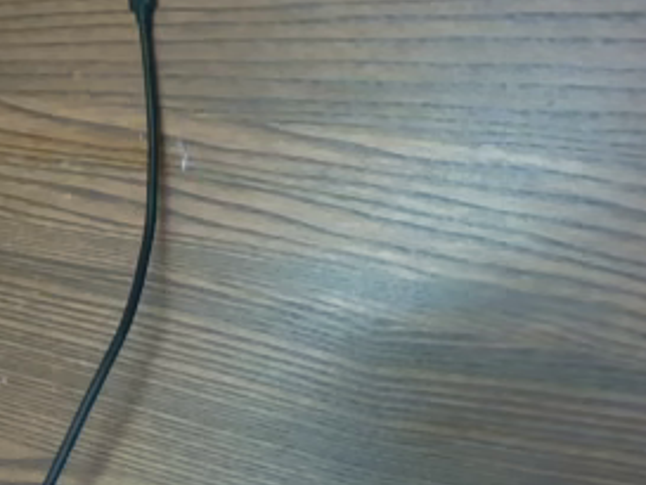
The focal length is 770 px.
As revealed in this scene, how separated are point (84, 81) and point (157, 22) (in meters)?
0.04

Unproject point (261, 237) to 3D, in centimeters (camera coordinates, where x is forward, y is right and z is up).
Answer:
(32.5, -2.7, 0.2)

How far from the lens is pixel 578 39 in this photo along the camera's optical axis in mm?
308

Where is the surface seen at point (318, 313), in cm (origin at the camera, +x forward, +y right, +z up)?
(32.0, -0.3, -2.9)

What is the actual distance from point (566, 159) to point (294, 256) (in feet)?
0.36

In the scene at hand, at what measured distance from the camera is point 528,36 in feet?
1.02

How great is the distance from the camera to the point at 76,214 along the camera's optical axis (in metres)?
0.34

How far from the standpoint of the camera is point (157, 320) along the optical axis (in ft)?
1.09

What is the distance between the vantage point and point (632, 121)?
0.30m

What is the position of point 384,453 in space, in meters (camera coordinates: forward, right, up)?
(0.314, 0.023, -0.085)

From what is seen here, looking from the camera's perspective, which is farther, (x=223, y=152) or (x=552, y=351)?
(x=223, y=152)

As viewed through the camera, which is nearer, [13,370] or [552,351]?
[552,351]

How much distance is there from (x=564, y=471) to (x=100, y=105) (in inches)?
9.58

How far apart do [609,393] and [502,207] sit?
3.11 inches

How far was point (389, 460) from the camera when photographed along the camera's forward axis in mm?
314

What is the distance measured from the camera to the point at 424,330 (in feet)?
1.03

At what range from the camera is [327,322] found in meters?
0.32

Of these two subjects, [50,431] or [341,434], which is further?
[50,431]

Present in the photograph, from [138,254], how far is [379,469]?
0.448ft

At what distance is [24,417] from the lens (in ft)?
1.11

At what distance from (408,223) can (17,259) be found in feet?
0.58
